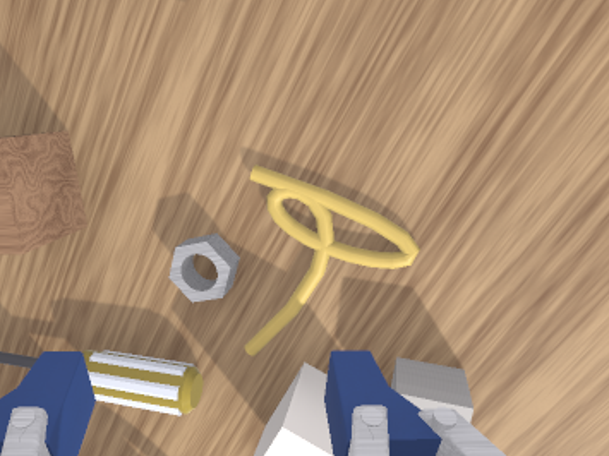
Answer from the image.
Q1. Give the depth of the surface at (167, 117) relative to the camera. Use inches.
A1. 7.9

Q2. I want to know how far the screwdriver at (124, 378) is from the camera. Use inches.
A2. 8.5

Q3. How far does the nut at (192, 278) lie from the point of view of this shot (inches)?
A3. 8.3

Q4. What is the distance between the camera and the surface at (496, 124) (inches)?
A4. 7.2

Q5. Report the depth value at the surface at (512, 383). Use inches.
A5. 8.1

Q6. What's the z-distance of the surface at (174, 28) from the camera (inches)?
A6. 7.6

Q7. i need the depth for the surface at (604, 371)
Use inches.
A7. 7.8

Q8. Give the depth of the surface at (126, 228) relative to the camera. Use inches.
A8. 8.6

